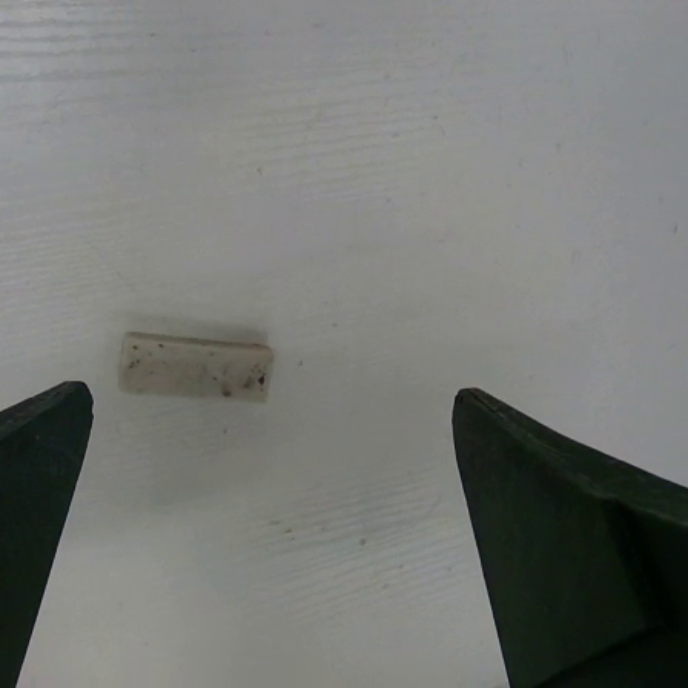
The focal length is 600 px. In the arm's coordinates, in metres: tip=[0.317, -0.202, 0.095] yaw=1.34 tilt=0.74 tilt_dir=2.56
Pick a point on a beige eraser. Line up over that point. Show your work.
Beige eraser: at (175, 366)
Where the gripper would land: (216, 339)
Error right in the picture ≈ -0.015 m
Error up in the picture ≈ -0.008 m
Picture right, in the arm's axes = (cos(yaw), sin(yaw)) = (cos(1.34), sin(1.34)) = (0.229, 0.973)
Picture up, in the arm's axes = (-sin(yaw), cos(yaw)) = (-0.973, 0.229)
Move = error right × picture right + error up × picture up = -0.015 × (0.229, 0.973) + (-0.008) × (-0.973, 0.229) = (0.004, -0.016) m
Target = tip + move = (0.317, -0.202) + (0.004, -0.016) = (0.321, -0.218) m
Length of the move = √(0.004² + (-0.016)²) = 0.016 m
Already lined up (within 0.02 m)? 0.016 < 0.02, so yes
